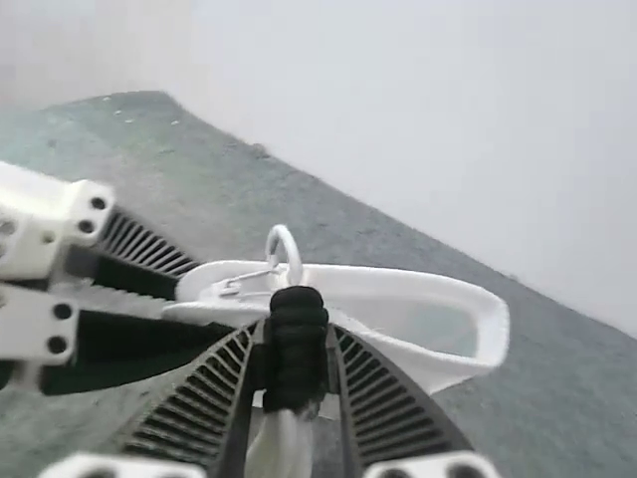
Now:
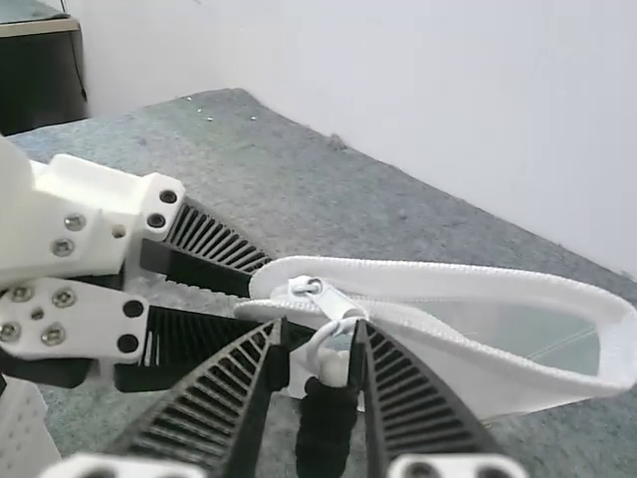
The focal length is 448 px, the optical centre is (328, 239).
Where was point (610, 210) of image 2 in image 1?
[501, 221]
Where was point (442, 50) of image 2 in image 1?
[358, 70]
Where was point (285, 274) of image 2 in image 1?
[211, 277]
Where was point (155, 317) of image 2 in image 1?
[84, 319]
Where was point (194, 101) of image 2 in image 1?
[112, 101]
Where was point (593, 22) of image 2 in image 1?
[486, 56]
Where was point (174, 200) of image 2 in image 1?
[104, 207]
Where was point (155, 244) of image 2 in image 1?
[85, 249]
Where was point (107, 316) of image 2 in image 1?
[36, 318]
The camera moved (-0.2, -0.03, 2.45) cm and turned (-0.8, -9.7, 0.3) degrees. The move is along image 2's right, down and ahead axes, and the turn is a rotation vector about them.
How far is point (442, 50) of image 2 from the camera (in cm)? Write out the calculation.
Match in image 1: (358, 70)
Lens distortion: small
Without the rotation = (358, 70) rotated by (0.8, 9.7, -0.3) degrees = (435, 58)
Disparity in y = 58 - 50 = 8 px, too small to triangulate
Depth: about 55.0 cm
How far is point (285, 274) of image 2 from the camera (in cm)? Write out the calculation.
Match in image 1: (211, 277)
Lens distortion: small
Without the rotation = (211, 277) rotated by (0.8, 9.7, -0.3) degrees = (290, 270)
Disparity in x = 290 - 285 = 5 px, too small to triangulate
Depth: about 16.4 cm
